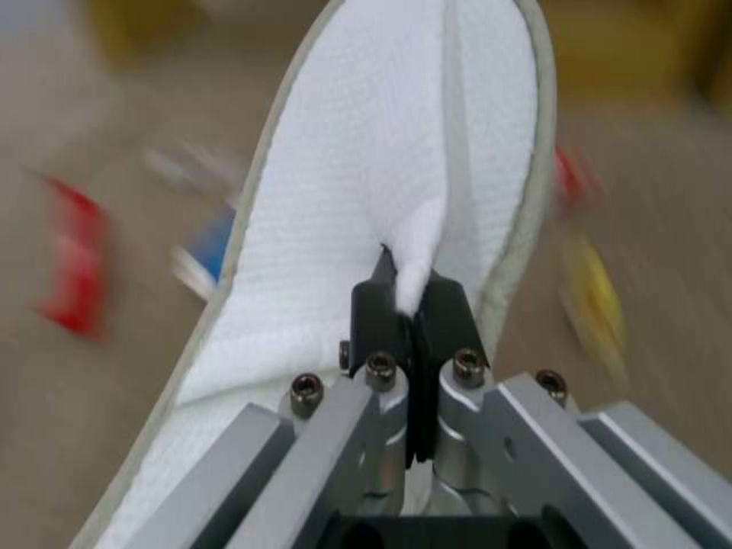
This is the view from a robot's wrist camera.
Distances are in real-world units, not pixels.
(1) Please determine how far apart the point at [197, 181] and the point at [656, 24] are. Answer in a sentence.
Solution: The estimated distance from the point at [656, 24] to the point at [197, 181] is 948 mm.
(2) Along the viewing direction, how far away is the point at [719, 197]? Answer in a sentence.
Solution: The range from the camera to the point at [719, 197] is 557 mm.
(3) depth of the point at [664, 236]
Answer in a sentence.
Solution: The point at [664, 236] appears at a camera distance of 518 mm.
